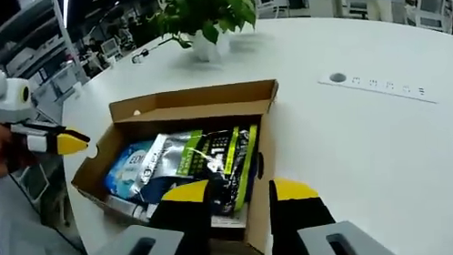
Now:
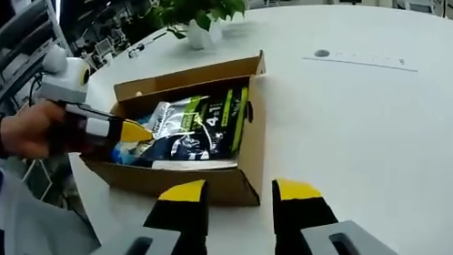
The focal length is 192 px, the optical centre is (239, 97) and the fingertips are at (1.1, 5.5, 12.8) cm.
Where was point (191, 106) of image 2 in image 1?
[191, 143]
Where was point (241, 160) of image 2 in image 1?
[248, 227]
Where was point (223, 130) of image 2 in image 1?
[226, 179]
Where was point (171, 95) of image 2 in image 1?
[170, 125]
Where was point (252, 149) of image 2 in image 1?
[261, 212]
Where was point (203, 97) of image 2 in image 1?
[205, 135]
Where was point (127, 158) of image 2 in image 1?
[122, 189]
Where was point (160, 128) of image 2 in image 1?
[156, 166]
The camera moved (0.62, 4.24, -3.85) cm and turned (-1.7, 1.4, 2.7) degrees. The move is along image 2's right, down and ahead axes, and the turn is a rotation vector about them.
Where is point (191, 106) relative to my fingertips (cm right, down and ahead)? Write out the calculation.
In image 1: (191, 143)
Lens distortion: small
Corrected for the turn = (191, 143) rotated by (1.7, -1.4, -2.7) degrees = (188, 140)
Shift in y = 140 - 106 = 34 px
Pixels from centre = 140 - 97 = 43 px
Depth = (focal length * move down - pixels from centre * move ahead) / shift = (192 * 4.24 - 43 * (-3.85)) / 34 = (814.08 - (-165.55)) / 34 = 979.63 / 34 = 28.8 cm
Right of the camera ~ -7.3 cm
Down from the camera ~ 1.2 cm
Offset = (right, down, depth) - fingertips = (-7.3, 1.2, 28.8) - (1.1, 5.5, 12.8) = (-8.4, -4.3, 16.0) cm
Between the fingers? no
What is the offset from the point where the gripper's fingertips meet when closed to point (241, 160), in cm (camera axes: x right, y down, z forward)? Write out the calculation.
In image 1: (248, 227)
Lens distortion: too large to triangulate
Depth by eye ~ 16.4 cm
Right of the camera ~ 0.2 cm
Down from the camera ~ 5.6 cm
Offset = (right, down, depth) - fingertips = (0.2, 5.6, 16.4) - (1.1, 5.5, 12.8) = (-0.9, 0.1, 3.6) cm
Between the fingers? no
